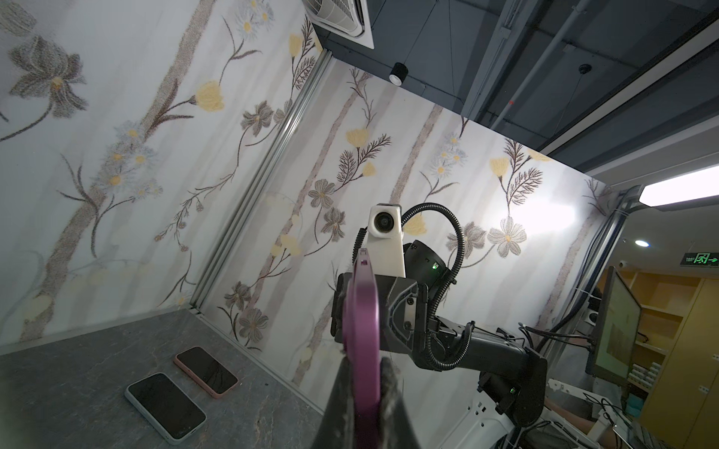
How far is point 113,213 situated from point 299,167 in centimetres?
49.1

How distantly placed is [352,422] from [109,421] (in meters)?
0.640

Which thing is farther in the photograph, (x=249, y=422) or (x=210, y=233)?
(x=210, y=233)

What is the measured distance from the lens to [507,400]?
0.439m

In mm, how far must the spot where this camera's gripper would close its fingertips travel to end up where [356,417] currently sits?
30

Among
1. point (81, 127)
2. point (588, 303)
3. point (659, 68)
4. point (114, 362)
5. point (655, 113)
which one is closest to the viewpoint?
point (81, 127)

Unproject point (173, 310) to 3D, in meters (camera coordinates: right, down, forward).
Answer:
(-0.609, 0.261, 0.784)

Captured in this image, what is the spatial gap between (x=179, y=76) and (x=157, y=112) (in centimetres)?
8.7

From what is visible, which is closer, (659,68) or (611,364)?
(611,364)

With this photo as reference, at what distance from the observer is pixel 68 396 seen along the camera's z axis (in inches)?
17.13

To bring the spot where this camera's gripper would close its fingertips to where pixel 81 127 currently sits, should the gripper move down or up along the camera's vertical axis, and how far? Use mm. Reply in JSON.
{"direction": "up", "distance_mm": 205}

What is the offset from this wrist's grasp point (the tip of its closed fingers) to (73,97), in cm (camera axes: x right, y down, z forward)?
(-49.0, -24.3, 32.4)

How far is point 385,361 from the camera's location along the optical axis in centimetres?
8.3

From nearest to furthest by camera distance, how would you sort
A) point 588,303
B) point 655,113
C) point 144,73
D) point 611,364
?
point 144,73, point 611,364, point 588,303, point 655,113

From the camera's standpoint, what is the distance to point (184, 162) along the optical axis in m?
0.645

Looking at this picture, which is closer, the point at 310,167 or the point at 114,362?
the point at 114,362

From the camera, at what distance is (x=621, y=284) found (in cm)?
60.9

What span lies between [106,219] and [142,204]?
7.1cm

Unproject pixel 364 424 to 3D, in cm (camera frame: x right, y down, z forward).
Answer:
(-0.1, 4.8, 6.3)

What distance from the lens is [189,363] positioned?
607 mm

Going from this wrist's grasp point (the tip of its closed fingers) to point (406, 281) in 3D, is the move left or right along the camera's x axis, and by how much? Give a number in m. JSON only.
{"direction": "right", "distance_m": 0.039}

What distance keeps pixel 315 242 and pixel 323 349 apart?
32.3cm

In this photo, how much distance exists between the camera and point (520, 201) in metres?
0.773

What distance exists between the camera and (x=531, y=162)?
78.0 cm

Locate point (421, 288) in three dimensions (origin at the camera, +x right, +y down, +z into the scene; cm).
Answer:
(5.8, 6.7, 27.0)

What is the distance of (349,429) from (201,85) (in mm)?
748

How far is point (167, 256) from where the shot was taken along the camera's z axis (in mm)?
717
